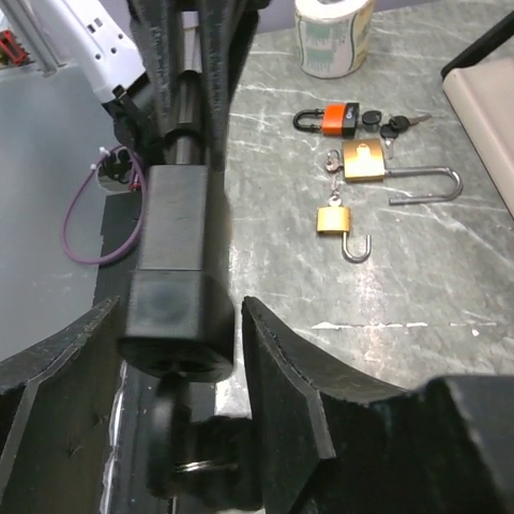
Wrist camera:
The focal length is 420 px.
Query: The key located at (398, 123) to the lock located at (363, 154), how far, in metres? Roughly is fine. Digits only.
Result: 0.07
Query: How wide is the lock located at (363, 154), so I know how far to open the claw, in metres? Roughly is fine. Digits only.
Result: 0.05
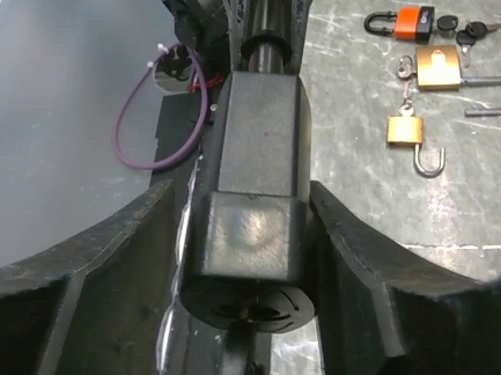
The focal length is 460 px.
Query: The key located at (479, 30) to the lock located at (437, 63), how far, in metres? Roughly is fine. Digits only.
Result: 0.07
